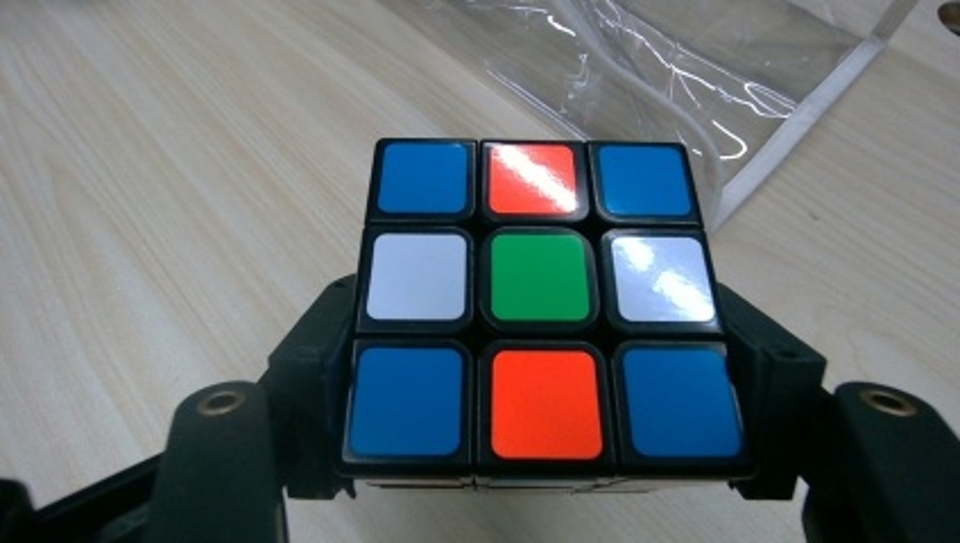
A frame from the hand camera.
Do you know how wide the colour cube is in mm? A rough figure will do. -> 57 millimetres.
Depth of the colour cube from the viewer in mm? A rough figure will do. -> 71 millimetres.
